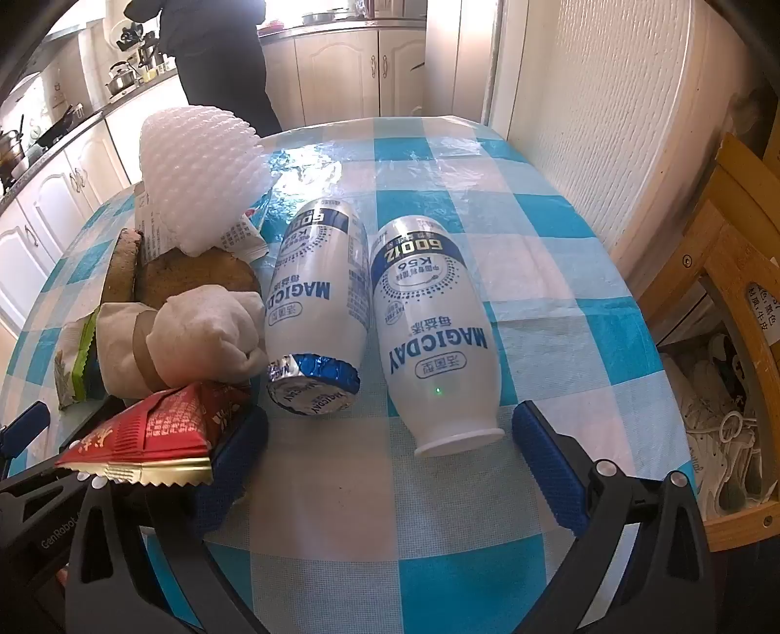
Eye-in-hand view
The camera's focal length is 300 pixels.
Q: From where this photo was taken, how far away is the red packet?
A) 27 millimetres B) 58 millimetres C) 123 millimetres
A: B
Q: Give me the width of the white bottle near 318,311, please.
A) 18 millimetres B) 36 millimetres C) 72 millimetres D) 9 millimetres
A: B
Q: Need depth of the white bottle near 318,311 from the camera.
A) 91 millimetres B) 27 millimetres C) 50 millimetres
A: A
